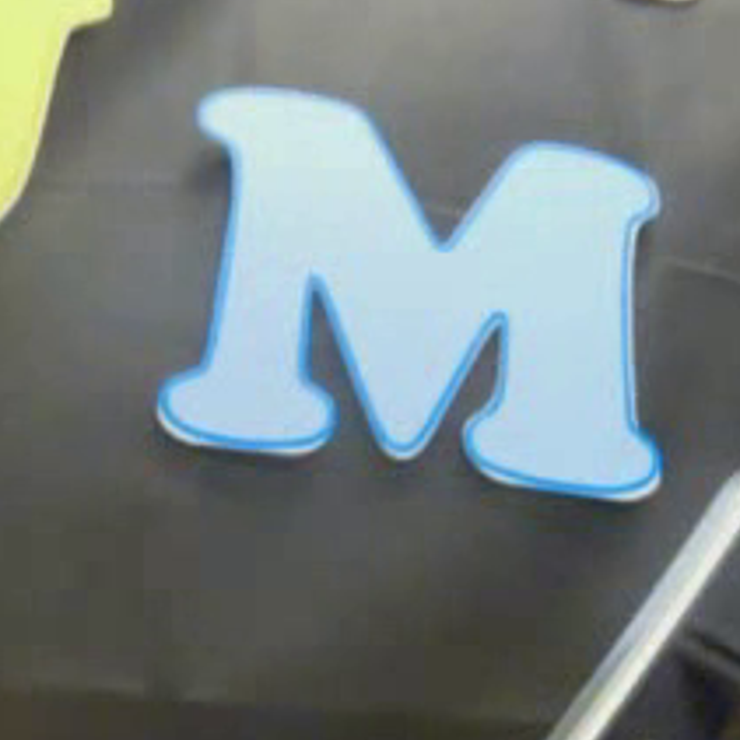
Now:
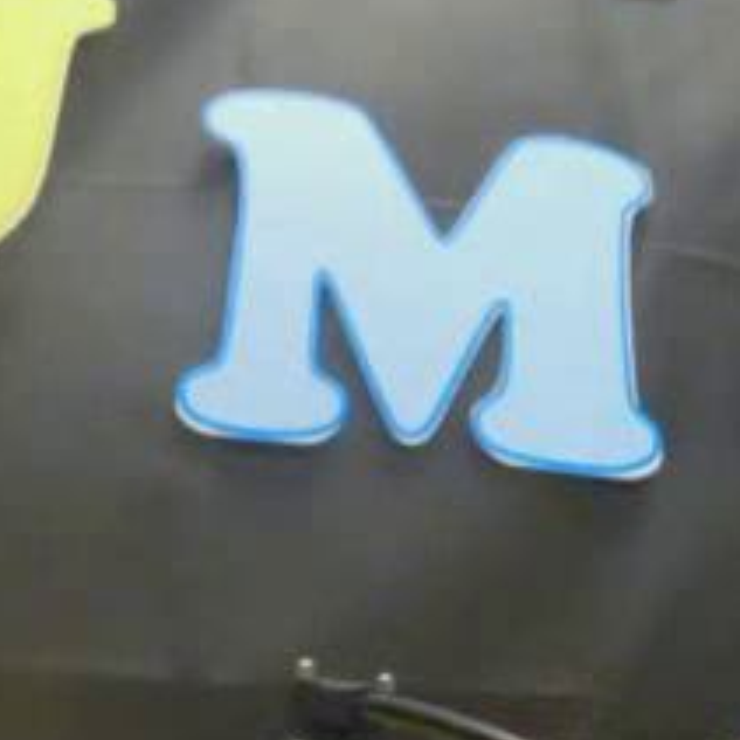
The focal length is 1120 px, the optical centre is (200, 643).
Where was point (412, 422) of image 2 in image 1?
[402, 435]
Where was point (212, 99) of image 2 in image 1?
[207, 97]
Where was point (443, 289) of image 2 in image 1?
[439, 298]
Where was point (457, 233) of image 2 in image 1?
[456, 241]
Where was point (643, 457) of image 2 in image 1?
[640, 478]
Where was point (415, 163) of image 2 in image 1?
[415, 168]
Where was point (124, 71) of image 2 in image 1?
[118, 66]
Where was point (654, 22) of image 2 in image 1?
[666, 32]
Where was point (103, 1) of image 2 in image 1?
out of view
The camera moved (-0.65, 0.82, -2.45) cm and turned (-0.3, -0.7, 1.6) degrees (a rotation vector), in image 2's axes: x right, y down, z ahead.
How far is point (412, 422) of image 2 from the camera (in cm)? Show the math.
Same point in image 1: (402, 435)
Lens distortion: too large to triangulate
Estimated depth ~ 79.4 cm
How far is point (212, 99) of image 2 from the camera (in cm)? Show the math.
Same point in image 1: (207, 97)
Lens distortion: too large to triangulate
Estimated depth ~ 79.2 cm
